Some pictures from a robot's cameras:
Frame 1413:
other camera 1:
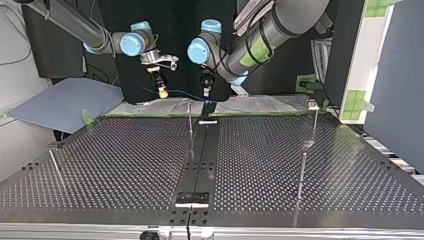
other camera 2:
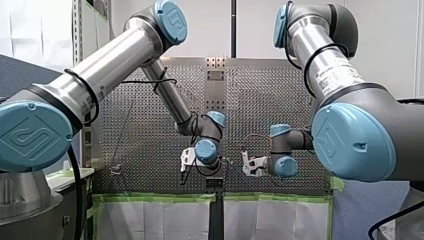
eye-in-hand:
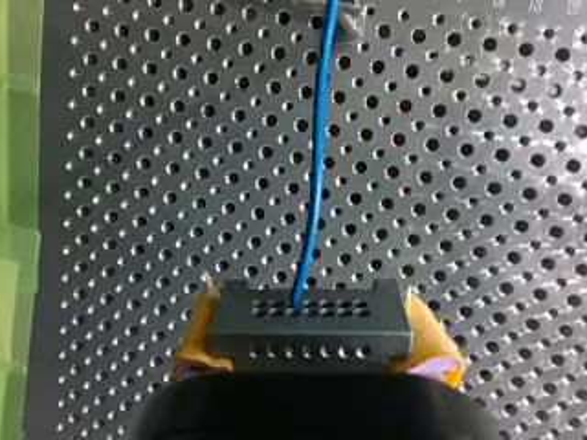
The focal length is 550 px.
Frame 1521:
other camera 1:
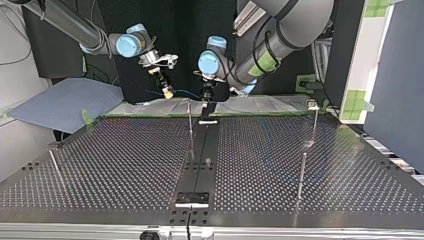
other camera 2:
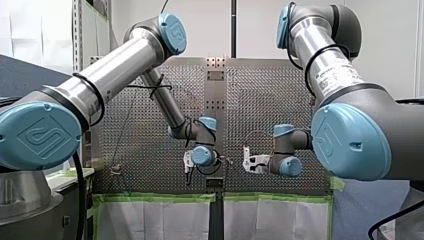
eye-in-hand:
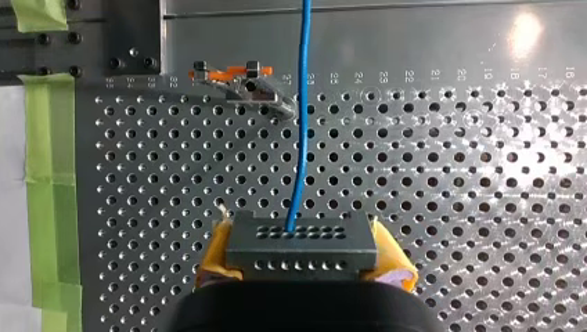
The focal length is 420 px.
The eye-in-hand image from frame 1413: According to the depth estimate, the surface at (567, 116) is 31.5 cm from the camera.
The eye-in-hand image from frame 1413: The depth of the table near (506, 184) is 32.7 cm.
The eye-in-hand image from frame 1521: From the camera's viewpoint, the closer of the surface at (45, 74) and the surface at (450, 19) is the surface at (450, 19).
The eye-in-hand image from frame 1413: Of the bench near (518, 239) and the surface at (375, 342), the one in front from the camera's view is the surface at (375, 342).
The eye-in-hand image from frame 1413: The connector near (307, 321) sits 11.4 cm from the camera.
